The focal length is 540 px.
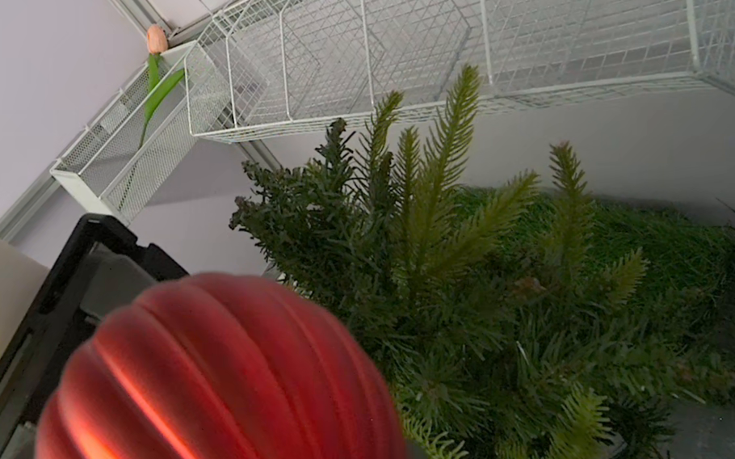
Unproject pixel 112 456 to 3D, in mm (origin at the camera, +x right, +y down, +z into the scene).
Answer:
(-32, 27, 65)

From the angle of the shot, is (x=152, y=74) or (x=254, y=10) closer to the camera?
(x=254, y=10)

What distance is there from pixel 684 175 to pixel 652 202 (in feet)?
0.16

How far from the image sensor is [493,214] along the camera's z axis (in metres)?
0.31

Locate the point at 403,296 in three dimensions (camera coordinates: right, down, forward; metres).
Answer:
(0.015, 0.033, 0.323)

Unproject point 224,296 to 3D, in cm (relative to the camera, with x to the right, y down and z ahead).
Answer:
(-2.1, 0.9, 7.9)

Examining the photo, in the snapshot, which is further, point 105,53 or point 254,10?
point 105,53

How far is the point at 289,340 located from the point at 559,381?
0.827 feet

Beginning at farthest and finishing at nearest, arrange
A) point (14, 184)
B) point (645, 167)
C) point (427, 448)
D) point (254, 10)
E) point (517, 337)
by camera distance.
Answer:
point (14, 184)
point (254, 10)
point (645, 167)
point (517, 337)
point (427, 448)

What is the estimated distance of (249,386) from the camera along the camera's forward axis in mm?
71

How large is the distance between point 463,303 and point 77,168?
68.7 centimetres

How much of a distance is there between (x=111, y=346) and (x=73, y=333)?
0.10m

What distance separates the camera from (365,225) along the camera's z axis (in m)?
0.29

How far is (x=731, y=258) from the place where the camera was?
553 mm

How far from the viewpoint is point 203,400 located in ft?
0.23

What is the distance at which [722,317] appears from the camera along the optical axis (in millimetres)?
544

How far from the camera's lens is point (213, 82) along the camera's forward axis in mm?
785

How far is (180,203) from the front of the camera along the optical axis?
36.12 inches

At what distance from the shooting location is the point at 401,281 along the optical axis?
32.4cm

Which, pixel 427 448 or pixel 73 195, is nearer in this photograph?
pixel 427 448

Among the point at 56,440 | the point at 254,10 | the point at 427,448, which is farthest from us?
the point at 254,10

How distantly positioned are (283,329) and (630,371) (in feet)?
0.79

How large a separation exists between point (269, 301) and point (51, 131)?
84.1 centimetres
